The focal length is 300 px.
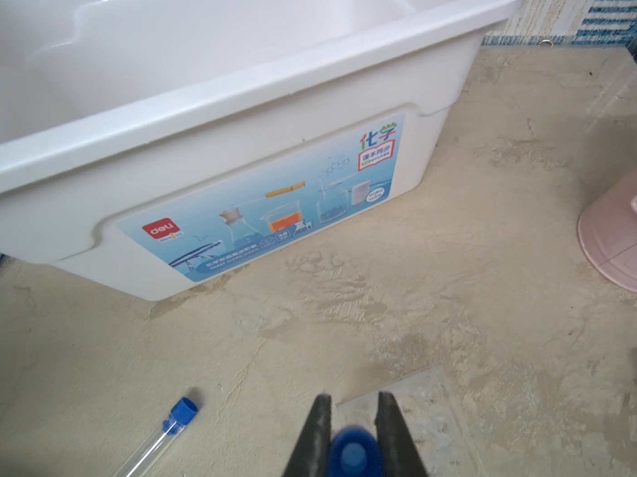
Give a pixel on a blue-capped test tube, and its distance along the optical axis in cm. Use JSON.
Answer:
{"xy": [355, 468], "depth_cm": 7.4}

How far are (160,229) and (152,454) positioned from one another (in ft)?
0.51

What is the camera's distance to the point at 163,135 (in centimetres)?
13.1

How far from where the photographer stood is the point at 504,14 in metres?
0.14

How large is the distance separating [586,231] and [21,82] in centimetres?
47.0

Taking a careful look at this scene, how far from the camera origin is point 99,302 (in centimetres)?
28.9

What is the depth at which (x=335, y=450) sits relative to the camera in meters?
0.08

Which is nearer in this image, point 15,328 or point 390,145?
point 390,145

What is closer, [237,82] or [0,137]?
[237,82]

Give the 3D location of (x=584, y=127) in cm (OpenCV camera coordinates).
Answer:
(30.2, -11.9, 31.5)

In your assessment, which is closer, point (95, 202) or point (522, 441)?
point (95, 202)

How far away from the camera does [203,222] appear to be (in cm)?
20.5

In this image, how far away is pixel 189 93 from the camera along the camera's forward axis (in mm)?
128

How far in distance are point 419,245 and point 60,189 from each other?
0.24 m

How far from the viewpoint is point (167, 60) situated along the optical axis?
1.017ft

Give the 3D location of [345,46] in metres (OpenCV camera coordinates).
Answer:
(0.013, -0.078, 0.134)

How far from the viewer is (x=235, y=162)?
0.561 ft

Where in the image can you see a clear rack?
[432, 425]

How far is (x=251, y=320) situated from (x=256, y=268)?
1.72 inches
